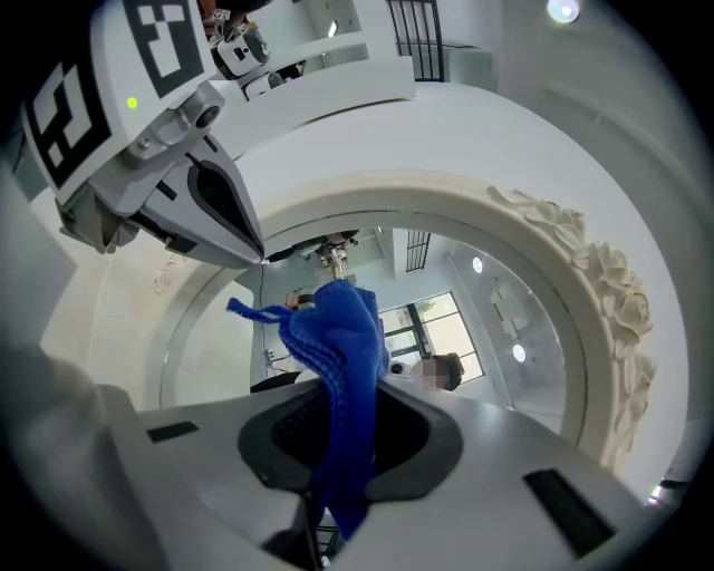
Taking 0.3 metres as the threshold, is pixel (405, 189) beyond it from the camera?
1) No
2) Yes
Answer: 1)
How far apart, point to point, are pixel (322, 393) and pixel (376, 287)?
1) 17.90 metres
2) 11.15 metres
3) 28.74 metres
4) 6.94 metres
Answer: 4)
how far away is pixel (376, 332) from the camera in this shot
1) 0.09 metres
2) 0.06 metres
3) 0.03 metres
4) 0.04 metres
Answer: 1)
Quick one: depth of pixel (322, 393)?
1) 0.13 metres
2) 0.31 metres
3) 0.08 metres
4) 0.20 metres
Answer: 3)
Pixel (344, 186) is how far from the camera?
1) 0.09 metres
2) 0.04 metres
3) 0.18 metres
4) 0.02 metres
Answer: 3)
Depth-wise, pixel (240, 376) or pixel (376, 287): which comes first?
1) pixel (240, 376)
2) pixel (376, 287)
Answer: 1)
